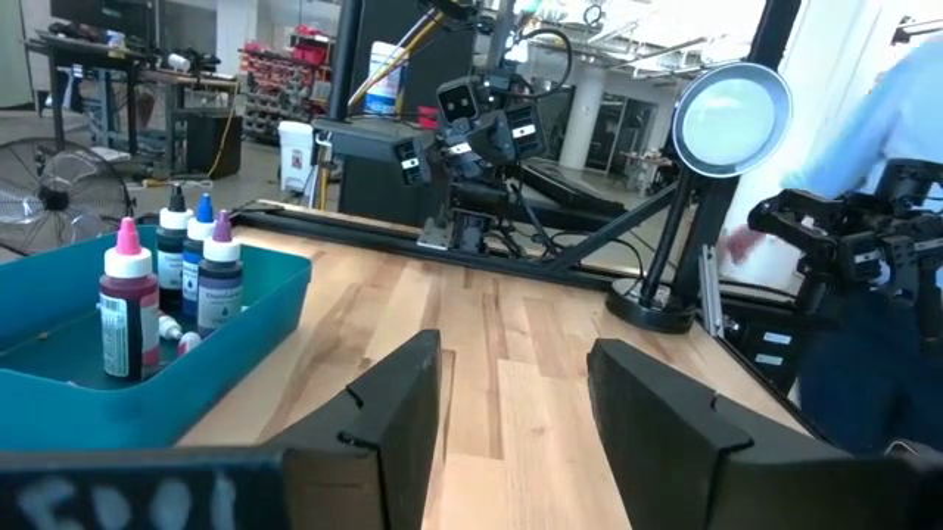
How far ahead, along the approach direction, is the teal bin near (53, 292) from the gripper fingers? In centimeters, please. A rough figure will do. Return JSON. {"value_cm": 22}
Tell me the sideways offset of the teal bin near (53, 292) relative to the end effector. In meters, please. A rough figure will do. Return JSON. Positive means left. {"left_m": 0.32}
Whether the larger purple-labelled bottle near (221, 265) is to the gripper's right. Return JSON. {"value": false}
